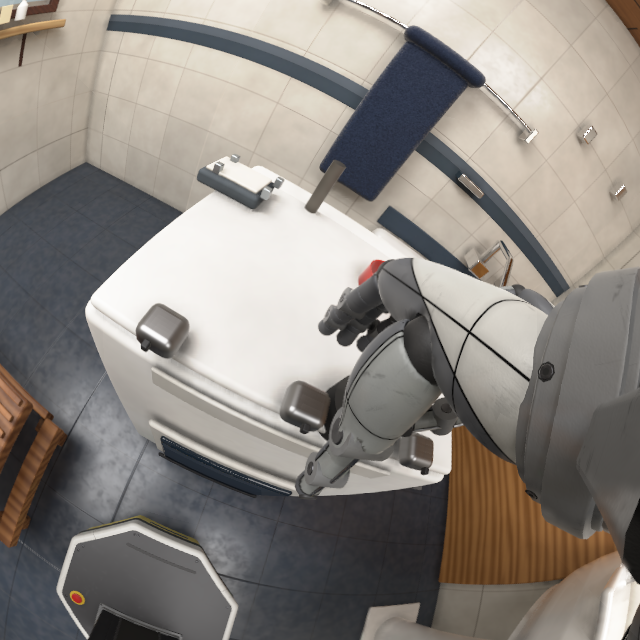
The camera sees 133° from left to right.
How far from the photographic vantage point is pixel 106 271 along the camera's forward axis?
1.103m

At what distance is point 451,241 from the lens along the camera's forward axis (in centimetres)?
134.7

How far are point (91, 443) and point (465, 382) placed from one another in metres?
1.199

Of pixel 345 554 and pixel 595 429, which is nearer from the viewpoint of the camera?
pixel 595 429

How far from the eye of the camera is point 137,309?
278 mm

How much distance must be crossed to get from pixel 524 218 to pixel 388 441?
158.0cm

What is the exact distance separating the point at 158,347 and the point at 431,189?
135.4cm

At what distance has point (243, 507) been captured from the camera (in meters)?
0.891

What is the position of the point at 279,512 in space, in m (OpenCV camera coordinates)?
(-0.167, 0.795, 0.943)

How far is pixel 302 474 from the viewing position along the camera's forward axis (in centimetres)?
13.6

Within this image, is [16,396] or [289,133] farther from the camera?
[289,133]

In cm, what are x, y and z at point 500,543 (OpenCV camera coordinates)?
(90.3, 111.8, 84.5)

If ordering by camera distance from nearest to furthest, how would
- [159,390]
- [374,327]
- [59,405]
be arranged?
[374,327] → [159,390] → [59,405]

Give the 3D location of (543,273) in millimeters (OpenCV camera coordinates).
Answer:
(1357, -282, 1279)

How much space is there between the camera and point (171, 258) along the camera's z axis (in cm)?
34.0

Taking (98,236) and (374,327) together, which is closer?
(374,327)

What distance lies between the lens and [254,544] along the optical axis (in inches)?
32.05

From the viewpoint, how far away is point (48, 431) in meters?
0.496

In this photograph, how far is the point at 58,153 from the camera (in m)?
1.026

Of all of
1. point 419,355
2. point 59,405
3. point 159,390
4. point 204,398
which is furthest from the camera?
point 59,405

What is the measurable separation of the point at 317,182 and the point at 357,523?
1.696 metres

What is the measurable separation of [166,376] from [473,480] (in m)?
1.694

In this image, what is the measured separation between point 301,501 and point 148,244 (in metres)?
1.133
